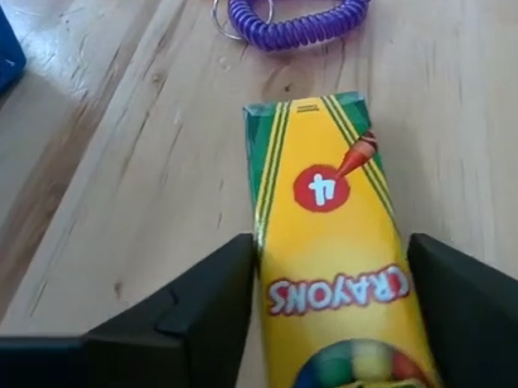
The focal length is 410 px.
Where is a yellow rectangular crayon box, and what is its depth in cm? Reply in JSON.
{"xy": [347, 350], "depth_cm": 8.3}
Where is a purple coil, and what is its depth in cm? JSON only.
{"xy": [313, 28], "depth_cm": 16.1}
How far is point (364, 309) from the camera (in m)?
0.087
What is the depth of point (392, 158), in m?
0.139
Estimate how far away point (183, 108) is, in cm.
16.1
